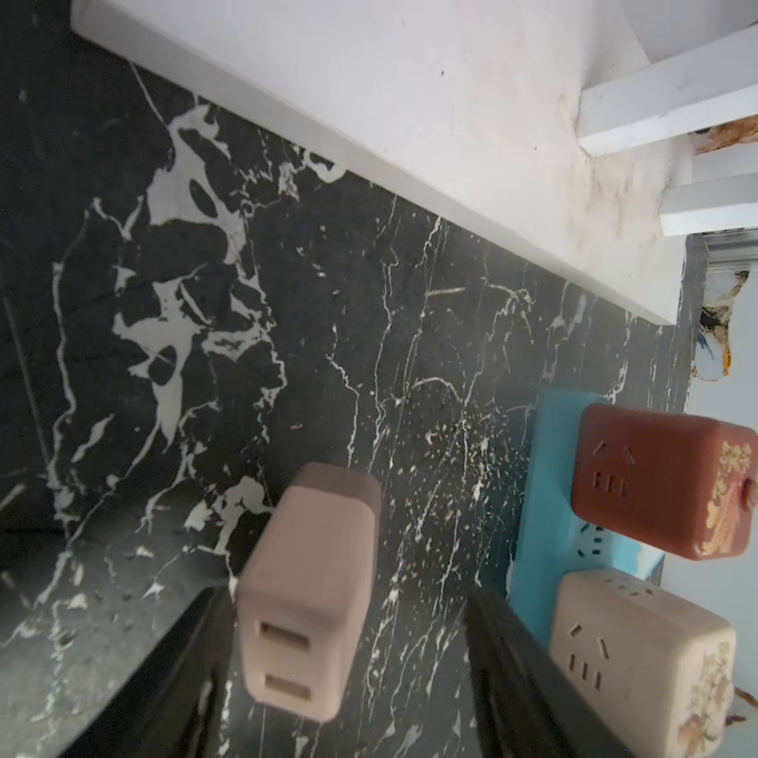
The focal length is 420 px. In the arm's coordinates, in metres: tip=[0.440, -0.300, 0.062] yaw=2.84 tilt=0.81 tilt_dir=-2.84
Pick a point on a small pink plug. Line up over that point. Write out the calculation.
Small pink plug: at (307, 590)
Going straight down, the gripper lands at: (352, 610)
Gap right in the picture: about -0.012 m
Gap up in the picture: about 0.009 m
Picture right, in the arm's axes = (cos(yaw), sin(yaw)) = (cos(2.84), sin(2.84)) = (-0.955, 0.297)
Picture up, in the arm's axes = (-sin(yaw), cos(yaw)) = (-0.297, -0.955)
Move = gap right * picture right + gap up * picture up = -0.012 * (-0.955, 0.297) + 0.009 * (-0.297, -0.955) = (0.009, -0.012) m
Target = tip + move = (0.440, -0.300) + (0.009, -0.012) = (0.449, -0.312) m
Distance to move = sqrt(0.009^2 + (-0.012)^2) = 0.015 m
Lined up before moving (within 0.02 m)? 0.015 < 0.02, so yes
